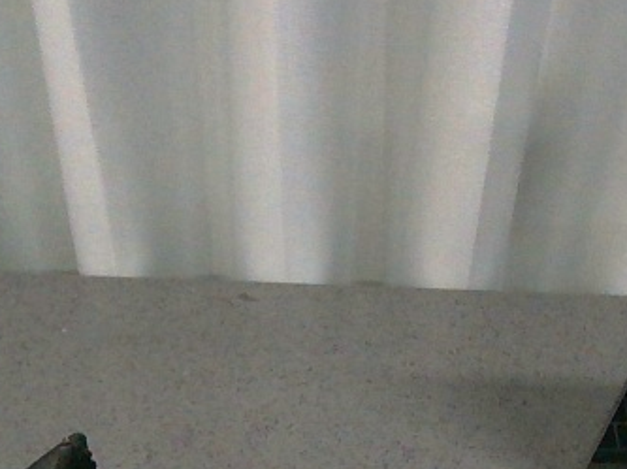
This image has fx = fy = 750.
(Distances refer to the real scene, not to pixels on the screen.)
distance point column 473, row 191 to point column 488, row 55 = 4.2 in
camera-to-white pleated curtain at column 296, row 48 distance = 21.7 in
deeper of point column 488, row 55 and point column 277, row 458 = point column 488, row 55
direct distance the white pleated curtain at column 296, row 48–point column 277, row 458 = 11.3 in
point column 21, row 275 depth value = 25.3 in
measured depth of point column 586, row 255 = 25.7 in
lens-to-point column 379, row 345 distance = 22.0 in
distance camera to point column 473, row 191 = 23.2 in
